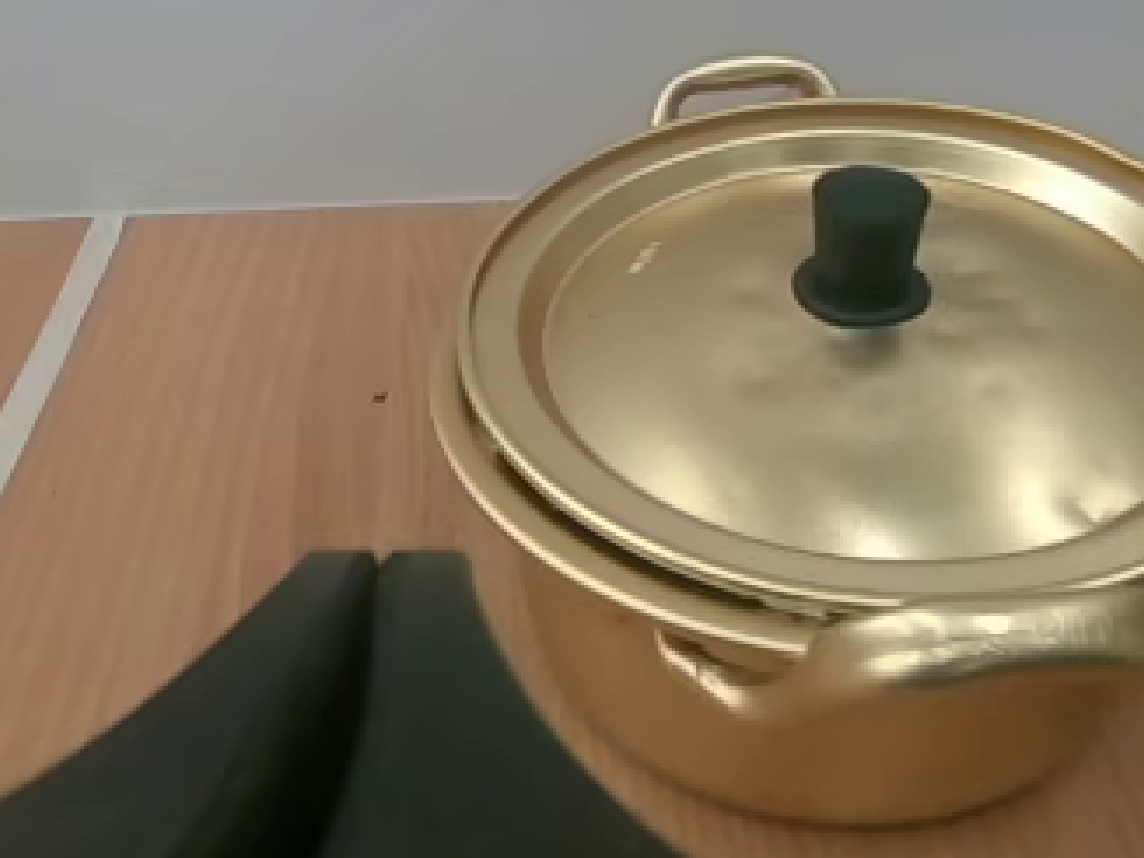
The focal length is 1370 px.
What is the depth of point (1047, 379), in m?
0.26
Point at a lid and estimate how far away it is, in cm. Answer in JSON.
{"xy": [841, 351], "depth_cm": 26.4}
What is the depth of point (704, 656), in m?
0.23
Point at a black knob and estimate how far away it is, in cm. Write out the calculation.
Position in the image: (858, 281)
Endpoints: (862, 166), (862, 327)
Apparent span = 327 - 166 = 161 px
Physical span ≈ 3.2 cm
Depth = focal length · physical span / apparent span = 1370 · 3.2 / 161 = 27.2 cm
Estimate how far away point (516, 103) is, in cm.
47.2
